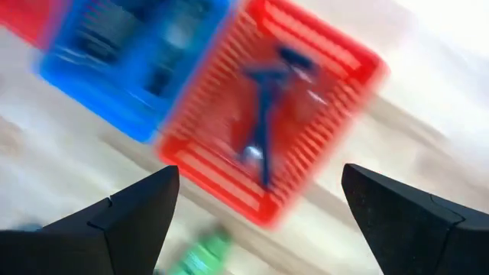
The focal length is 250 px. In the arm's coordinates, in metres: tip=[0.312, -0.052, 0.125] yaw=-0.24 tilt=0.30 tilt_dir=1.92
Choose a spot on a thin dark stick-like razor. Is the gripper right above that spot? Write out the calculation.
Thin dark stick-like razor: at (263, 125)
Where the gripper would land: (276, 140)
Offset right in the picture ~ -0.014 m
Offset up in the picture ~ 0.014 m
Picture right, in the arm's axes = (cos(yaw), sin(yaw)) = (cos(-0.24), sin(-0.24)) = (0.971, -0.238)
Picture up, in the arm's axes = (-sin(yaw), cos(yaw)) = (0.238, 0.971)
Move = offset right * picture right + offset up * picture up = -0.014 * (0.971, -0.238) + 0.014 * (0.238, 0.971) = (-0.010, 0.017) m
Goal = tip + move = (0.312, -0.052) + (-0.010, 0.017) = (0.302, -0.035) m
Distance to move = sqrt((-0.010)**2 + 0.017**2) = 0.01972 m
Lined up (within 0.02 m)? 0.01972 < 0.02, so yes
